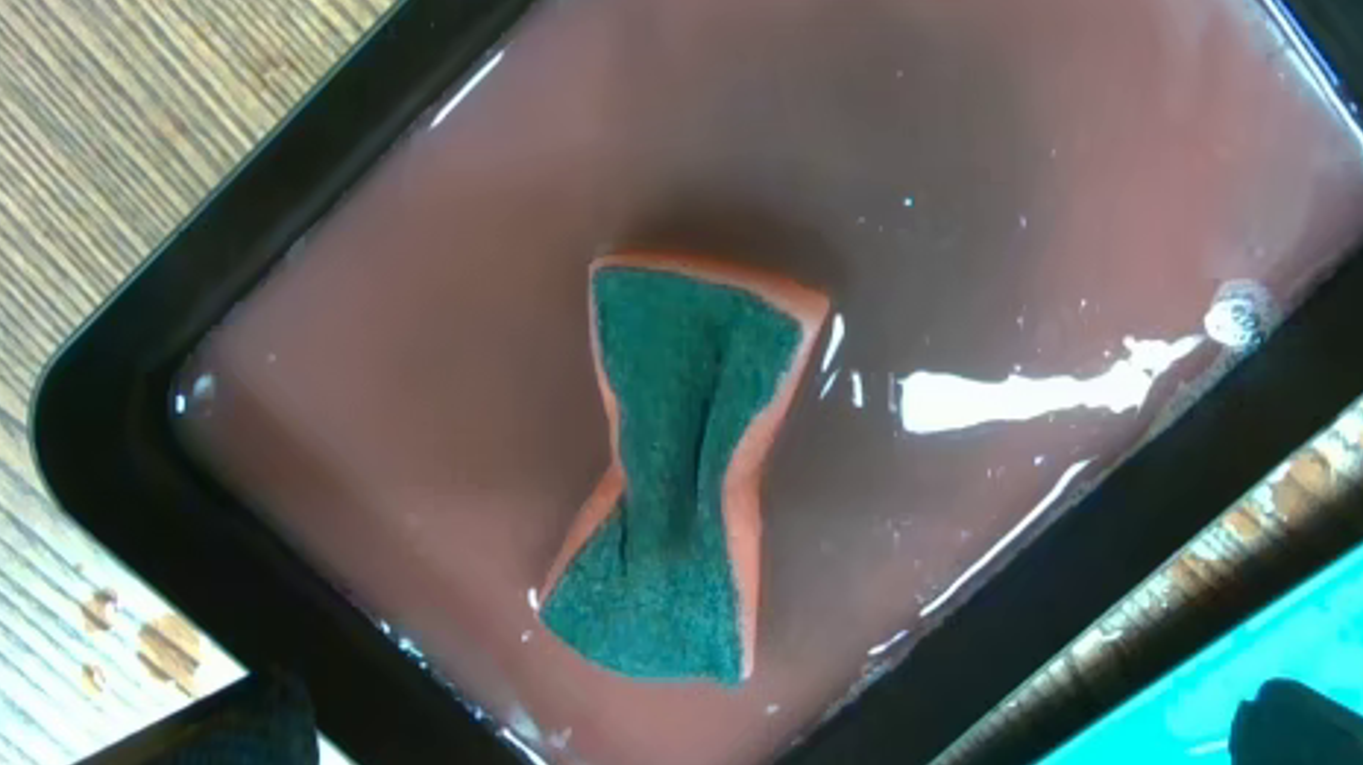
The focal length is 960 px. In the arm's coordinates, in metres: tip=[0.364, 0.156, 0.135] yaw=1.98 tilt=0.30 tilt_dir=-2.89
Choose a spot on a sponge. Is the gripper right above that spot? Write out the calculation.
Sponge: at (704, 326)
Where the gripper would land: (749, 460)
Error right in the image: about -0.010 m
Error up in the image: about 0.029 m
Image right, in the arm's axes = (cos(yaw), sin(yaw)) = (cos(1.98), sin(1.98)) = (-0.398, 0.917)
Image up, in the arm's axes = (-sin(yaw), cos(yaw)) = (-0.917, -0.398)
Move = error right * image right + error up * image up = -0.010 * (-0.398, 0.917) + 0.029 * (-0.917, -0.398) = (-0.023, -0.021) m
Target = tip + move = (0.364, 0.156) + (-0.023, -0.021) = (0.341, 0.135) m
Distance to move = sqrt((-0.023)^2 + (-0.021)^2) = 0.031 m
Lined up (within 0.02 m)? 0.031 >= 0.02, so no
